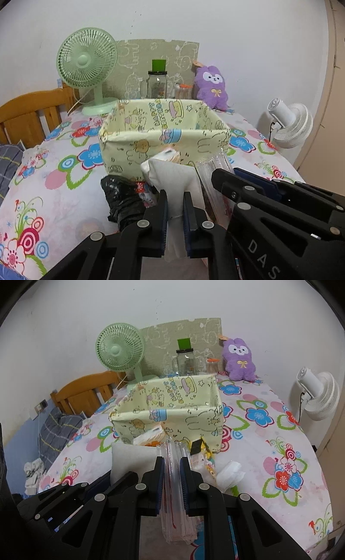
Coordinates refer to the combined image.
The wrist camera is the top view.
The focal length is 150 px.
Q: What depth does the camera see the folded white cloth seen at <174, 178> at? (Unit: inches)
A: 4.8
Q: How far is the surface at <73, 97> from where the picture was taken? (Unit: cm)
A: 58.1
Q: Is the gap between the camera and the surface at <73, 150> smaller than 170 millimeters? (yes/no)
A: No
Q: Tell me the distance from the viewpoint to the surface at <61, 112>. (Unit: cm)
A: 63.3
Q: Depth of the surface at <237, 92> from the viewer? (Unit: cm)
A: 73.2
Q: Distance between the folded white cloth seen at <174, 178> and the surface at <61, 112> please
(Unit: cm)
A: 80.1
